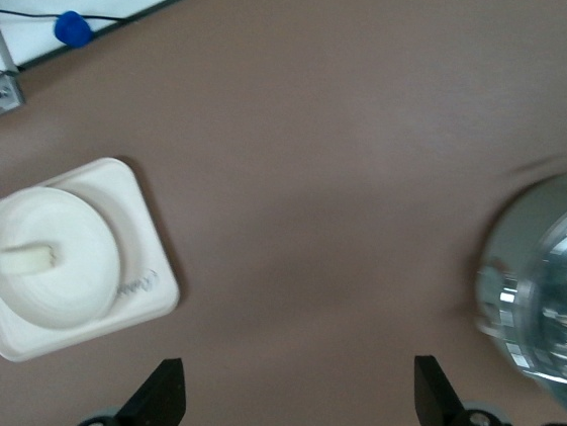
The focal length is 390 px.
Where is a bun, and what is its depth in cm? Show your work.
Position in the image: (25, 261)
Endpoints: (26, 246), (28, 273)
Apparent size = √((28 - 26)² + (273 - 246)²) = 27 px
True size ≈ 3.7 cm
Depth = focal length × true size / apparent size = 390 × 3.7 / 27 = 53.4 cm
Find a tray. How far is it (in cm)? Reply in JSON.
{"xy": [137, 221], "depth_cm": 52.1}
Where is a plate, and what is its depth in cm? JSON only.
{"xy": [70, 279], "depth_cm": 54.6}
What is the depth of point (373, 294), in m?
0.498
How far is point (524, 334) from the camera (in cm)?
38.7
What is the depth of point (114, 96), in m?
0.504
